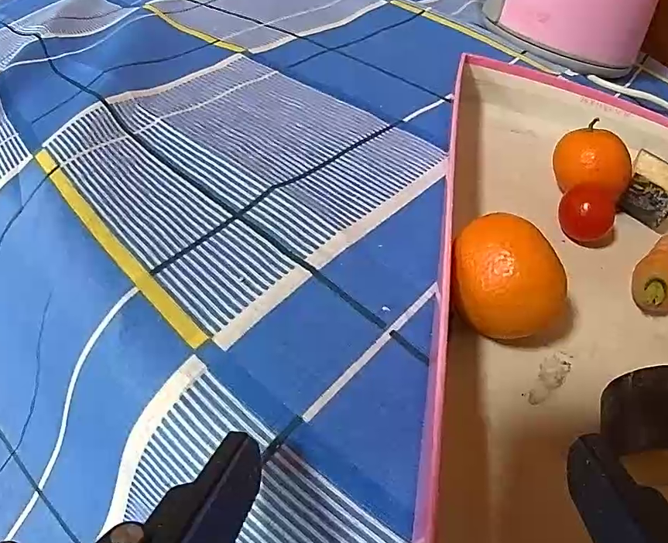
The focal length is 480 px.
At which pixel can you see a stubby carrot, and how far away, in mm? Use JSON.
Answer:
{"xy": [657, 280], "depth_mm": 154}

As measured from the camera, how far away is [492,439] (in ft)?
0.429

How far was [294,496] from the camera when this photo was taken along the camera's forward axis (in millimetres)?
121

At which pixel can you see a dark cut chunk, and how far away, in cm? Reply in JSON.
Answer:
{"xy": [657, 419], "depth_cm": 10.6}

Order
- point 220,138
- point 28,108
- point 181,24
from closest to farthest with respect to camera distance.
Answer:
point 220,138 < point 28,108 < point 181,24

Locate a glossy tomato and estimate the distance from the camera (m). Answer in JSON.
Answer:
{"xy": [587, 212], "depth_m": 0.176}

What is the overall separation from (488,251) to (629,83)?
32.8 centimetres

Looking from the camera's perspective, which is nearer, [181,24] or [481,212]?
[481,212]

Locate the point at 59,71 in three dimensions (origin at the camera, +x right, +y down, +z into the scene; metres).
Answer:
(-0.204, -0.146, 0.283)

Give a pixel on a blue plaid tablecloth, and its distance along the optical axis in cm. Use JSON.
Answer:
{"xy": [169, 203], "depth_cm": 19.3}

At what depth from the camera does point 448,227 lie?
0.146 meters

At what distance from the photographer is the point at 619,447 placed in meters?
0.111

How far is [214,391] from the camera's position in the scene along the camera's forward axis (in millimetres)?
140

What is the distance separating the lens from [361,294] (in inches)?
6.49

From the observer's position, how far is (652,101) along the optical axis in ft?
0.980

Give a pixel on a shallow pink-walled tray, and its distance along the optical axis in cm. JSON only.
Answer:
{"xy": [451, 266], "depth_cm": 14.2}

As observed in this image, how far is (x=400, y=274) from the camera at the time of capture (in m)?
0.171

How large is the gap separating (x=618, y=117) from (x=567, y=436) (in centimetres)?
21.0

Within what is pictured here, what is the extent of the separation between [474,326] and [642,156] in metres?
0.140

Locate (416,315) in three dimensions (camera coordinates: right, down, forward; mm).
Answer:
(28, 15, 160)

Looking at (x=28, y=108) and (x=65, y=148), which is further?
(x=28, y=108)
